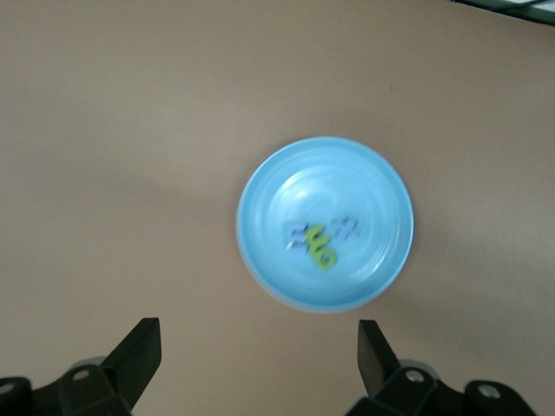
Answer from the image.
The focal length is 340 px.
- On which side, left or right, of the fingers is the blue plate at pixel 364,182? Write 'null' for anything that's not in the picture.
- Right
